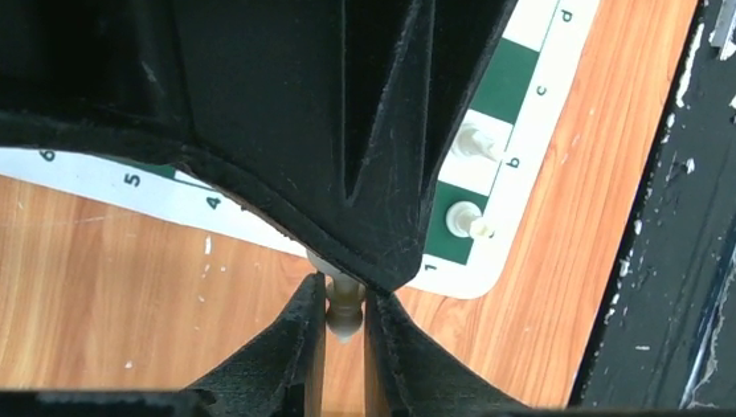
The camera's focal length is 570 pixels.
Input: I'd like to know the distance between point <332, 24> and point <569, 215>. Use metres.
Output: 0.247
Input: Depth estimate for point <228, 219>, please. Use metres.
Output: 0.266
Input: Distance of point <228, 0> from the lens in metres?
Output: 0.066
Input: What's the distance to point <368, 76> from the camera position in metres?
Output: 0.088
